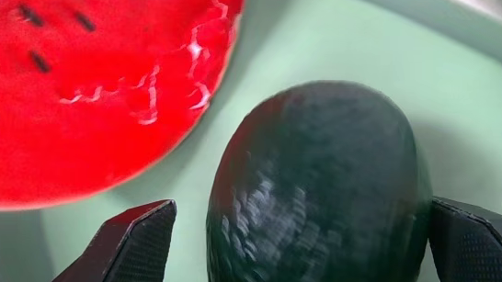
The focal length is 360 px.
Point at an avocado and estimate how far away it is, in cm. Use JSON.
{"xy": [317, 217], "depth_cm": 7.7}
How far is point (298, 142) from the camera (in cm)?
8.2
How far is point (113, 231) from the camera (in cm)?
7.5
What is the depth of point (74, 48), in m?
0.116
